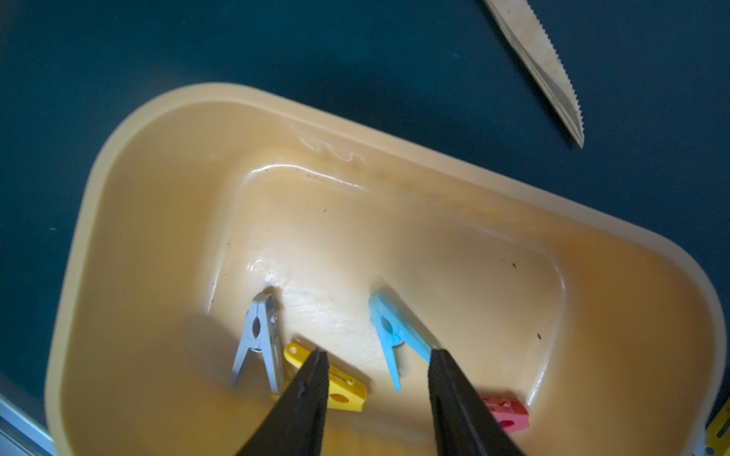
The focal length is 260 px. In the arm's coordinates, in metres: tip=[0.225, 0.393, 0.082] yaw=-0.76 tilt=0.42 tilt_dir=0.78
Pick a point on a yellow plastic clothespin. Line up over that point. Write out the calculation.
Yellow plastic clothespin: pixel (348, 391)
Where the gripper would land: (375, 307)
Error right in the picture ≈ -0.015 m
Error up in the picture ≈ -0.046 m
Picture right, in the arm's axes = (cos(yaw), sin(yaw)) = (cos(-0.76), sin(-0.76)) = (0.725, -0.689)
Picture up, in the arm's axes = (-sin(yaw), cos(yaw)) = (0.689, 0.725)
Move = error right * picture right + error up * picture up = -0.015 * (0.725, -0.689) + (-0.046) * (0.689, 0.725) = (-0.043, -0.023) m
Goal = tip + move = (0.225, 0.393) + (-0.043, -0.023) = (0.182, 0.370) m
Distance to move = sqrt((-0.043)^2 + (-0.023)^2) = 0.049 m
Lined up already (within 0.02 m)? 0.049 >= 0.02, so no
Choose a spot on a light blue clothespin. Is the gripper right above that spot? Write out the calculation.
Light blue clothespin: pixel (394, 330)
Where the gripper would land: (375, 307)
Error right in the picture ≈ 0.012 m
Error up in the picture ≈ -0.012 m
Picture right, in the arm's axes = (cos(yaw), sin(yaw)) = (cos(-0.76), sin(-0.76)) = (0.725, -0.689)
Picture up, in the arm's axes = (-sin(yaw), cos(yaw)) = (0.689, 0.725)
Move = error right * picture right + error up * picture up = 0.012 * (0.725, -0.689) + (-0.012) * (0.689, 0.725) = (0.000, -0.017) m
Goal = tip + move = (0.225, 0.393) + (0.000, -0.017) = (0.225, 0.376) m
Distance to move = sqrt(0.000^2 + (-0.017)^2) = 0.017 m
Lined up (within 0.02 m)? 0.017 < 0.02, so yes
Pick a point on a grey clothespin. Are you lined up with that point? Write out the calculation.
Grey clothespin: pixel (259, 339)
Where the gripper would land: (375, 307)
Error right in the picture ≈ -0.068 m
Error up in the picture ≈ -0.015 m
Picture right, in the arm's axes = (cos(yaw), sin(yaw)) = (cos(-0.76), sin(-0.76)) = (0.725, -0.689)
Picture up, in the arm's axes = (-sin(yaw), cos(yaw)) = (0.689, 0.725)
Move = error right * picture right + error up * picture up = -0.068 * (0.725, -0.689) + (-0.015) * (0.689, 0.725) = (-0.060, 0.036) m
Goal = tip + move = (0.225, 0.393) + (-0.060, 0.036) = (0.165, 0.429) m
Distance to move = sqrt((-0.060)^2 + 0.036^2) = 0.070 m
Lined up (within 0.02 m)? 0.070 >= 0.02, so no
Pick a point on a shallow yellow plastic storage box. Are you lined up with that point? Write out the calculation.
Shallow yellow plastic storage box: pixel (244, 193)
Where the gripper would land: (375, 307)
Error right in the picture ≈ -0.081 m
Error up in the picture ≈ 0.065 m
Picture right, in the arm's axes = (cos(yaw), sin(yaw)) = (cos(-0.76), sin(-0.76)) = (0.725, -0.689)
Picture up, in the arm's axes = (-sin(yaw), cos(yaw)) = (0.689, 0.725)
Move = error right * picture right + error up * picture up = -0.081 * (0.725, -0.689) + 0.065 * (0.689, 0.725) = (-0.014, 0.103) m
Goal = tip + move = (0.225, 0.393) + (-0.014, 0.103) = (0.211, 0.496) m
Distance to move = sqrt((-0.014)^2 + 0.103^2) = 0.104 m
Lined up (within 0.02 m)? 0.104 >= 0.02, so no
